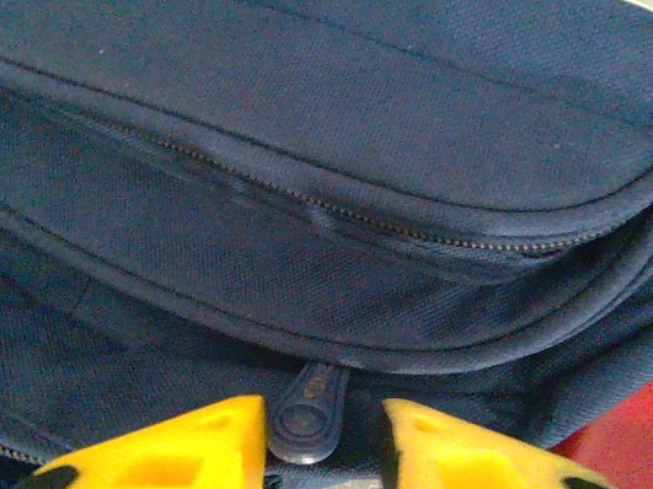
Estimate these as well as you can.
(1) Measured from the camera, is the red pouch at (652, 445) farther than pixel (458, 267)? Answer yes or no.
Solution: Yes
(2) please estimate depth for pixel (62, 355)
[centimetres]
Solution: 11.3 centimetres
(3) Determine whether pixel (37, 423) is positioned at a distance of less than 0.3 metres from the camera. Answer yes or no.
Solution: Yes
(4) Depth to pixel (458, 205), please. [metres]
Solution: 0.090 metres
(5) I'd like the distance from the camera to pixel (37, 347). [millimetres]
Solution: 113 millimetres
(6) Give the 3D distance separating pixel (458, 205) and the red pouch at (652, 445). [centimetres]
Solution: 13.4 centimetres
